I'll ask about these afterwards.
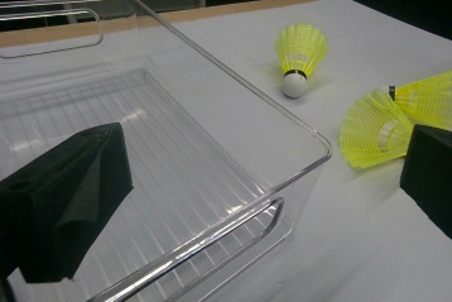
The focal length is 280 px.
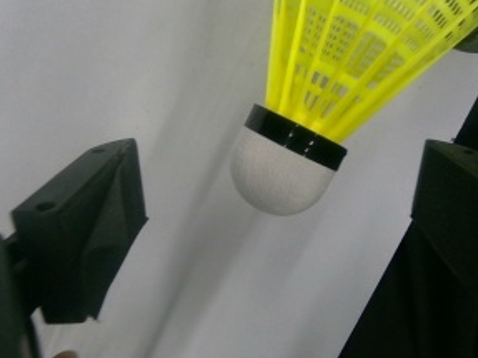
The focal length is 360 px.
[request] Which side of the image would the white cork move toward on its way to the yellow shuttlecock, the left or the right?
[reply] right
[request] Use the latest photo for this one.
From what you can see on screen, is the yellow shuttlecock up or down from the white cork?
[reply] up
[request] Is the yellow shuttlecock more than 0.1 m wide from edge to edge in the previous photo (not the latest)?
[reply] nope
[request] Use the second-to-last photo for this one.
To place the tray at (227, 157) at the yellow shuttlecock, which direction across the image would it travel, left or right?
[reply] right
